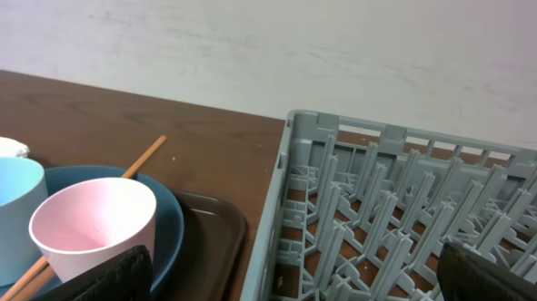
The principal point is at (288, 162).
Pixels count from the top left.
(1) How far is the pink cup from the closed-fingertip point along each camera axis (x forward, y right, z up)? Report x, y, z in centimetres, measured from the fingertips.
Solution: (14.2, -15.8, -1.4)
